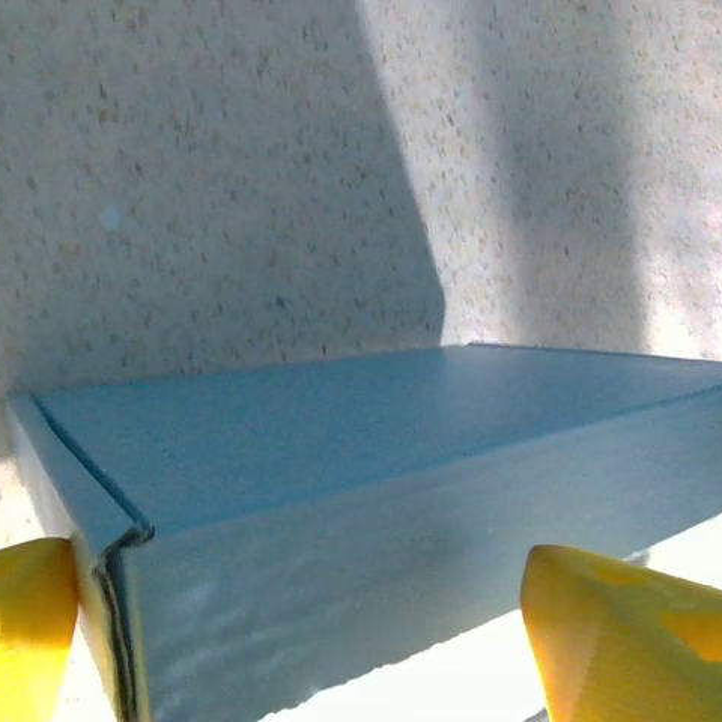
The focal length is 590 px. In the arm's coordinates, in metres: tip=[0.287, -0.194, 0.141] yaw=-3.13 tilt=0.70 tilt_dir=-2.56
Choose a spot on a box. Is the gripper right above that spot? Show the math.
Box: at (384, 452)
Going straight down, the gripper lands at: (301, 575)
Error right in the image ≈ 0.022 m
Error up in the image ≈ 0.015 m
Image right, in the arm's axes = (cos(yaw), sin(yaw)) = (cos(-3.13), sin(-3.13)) = (-1.000, -0.012)
Image up, in the arm's axes = (-sin(yaw), cos(yaw)) = (0.012, -1.000)
Move = error right · image right + error up · image up = 0.022 · (-1.000, -0.012) + 0.015 · (0.012, -1.000) = (-0.022, -0.015) m
Goal = tip + move = (0.287, -0.194) + (-0.022, -0.015) = (0.265, -0.209) m
Distance to move = √((-0.022)² + (-0.015)²) = 0.027 m
Lined up (within 0.02 m)? 0.027 ≥ 0.02, so no
